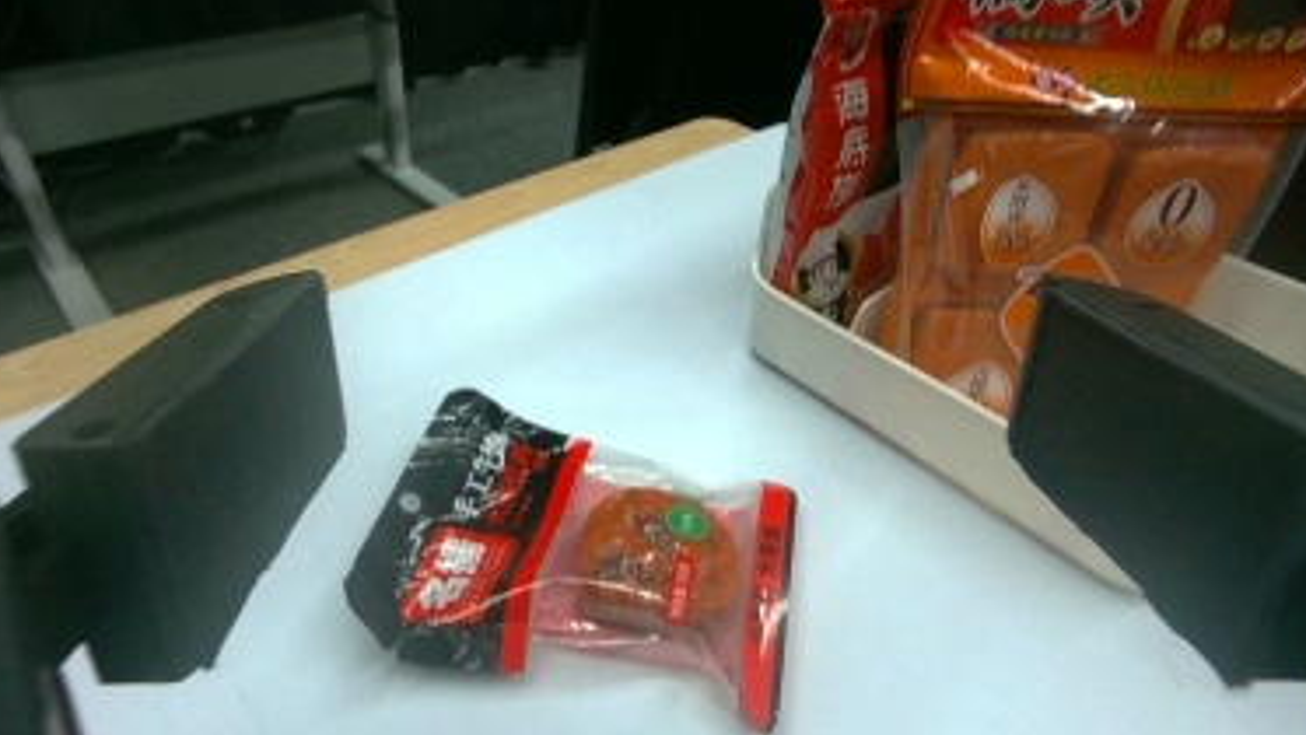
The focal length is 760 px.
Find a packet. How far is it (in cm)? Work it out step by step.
Position in the image: (544, 540)
Opposite edges: (383, 514), (785, 595)
Apparent size = sqrt((785 - 383)**2 + (595 - 514)**2) = 410 px
True size ~ 15.1 cm
Depth = focal length * true size / apparent size = 760 * 15.1 / 410 = 28.0 cm
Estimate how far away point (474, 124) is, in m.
2.20
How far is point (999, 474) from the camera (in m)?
0.32
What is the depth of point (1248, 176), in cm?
30.5
